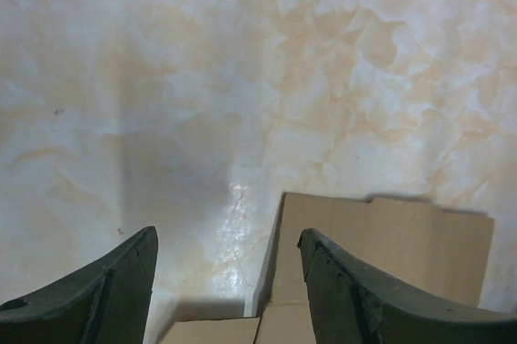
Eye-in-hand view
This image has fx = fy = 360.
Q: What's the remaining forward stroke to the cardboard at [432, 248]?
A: 4.7cm
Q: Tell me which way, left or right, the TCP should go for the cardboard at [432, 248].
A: Right
